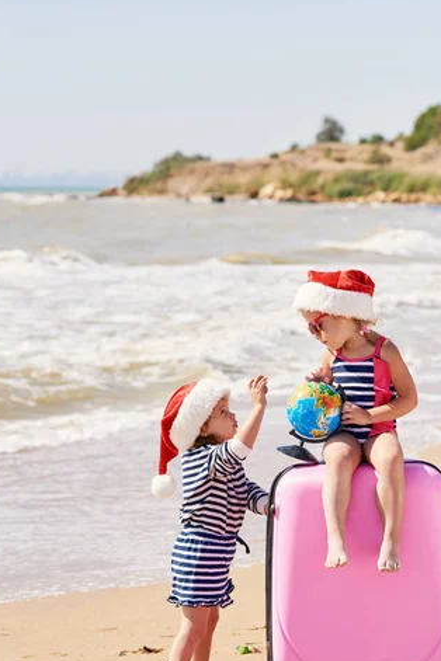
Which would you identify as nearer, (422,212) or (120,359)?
(120,359)

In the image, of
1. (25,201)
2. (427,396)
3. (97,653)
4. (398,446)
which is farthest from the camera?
(25,201)

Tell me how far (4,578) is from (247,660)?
156 centimetres

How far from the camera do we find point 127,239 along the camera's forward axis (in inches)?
1415

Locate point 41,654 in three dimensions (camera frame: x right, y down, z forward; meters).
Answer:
(-0.68, 1.22, 5.00)

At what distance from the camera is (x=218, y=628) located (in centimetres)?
529

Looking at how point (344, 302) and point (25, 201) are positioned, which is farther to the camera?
point (25, 201)

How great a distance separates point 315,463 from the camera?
401 cm

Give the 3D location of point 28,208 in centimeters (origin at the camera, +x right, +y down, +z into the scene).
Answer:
(-817, -521, 5673)

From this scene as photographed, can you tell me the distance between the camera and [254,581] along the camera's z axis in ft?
19.5

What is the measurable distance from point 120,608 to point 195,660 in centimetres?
120

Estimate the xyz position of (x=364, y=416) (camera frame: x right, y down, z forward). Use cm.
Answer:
(43, 26, 398)

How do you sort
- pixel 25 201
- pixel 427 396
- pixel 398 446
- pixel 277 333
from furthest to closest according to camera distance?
pixel 25 201 > pixel 277 333 > pixel 427 396 > pixel 398 446

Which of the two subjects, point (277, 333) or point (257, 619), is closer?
point (257, 619)

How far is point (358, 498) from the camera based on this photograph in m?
3.84

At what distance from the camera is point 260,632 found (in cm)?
518

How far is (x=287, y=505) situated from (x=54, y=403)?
22.9ft

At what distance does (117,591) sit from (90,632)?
0.51 meters

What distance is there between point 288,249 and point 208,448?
29.3 m

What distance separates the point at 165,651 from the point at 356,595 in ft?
4.37

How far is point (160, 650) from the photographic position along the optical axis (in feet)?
16.4

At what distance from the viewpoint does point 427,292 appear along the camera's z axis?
19.7 meters

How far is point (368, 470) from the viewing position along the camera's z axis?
3888 millimetres
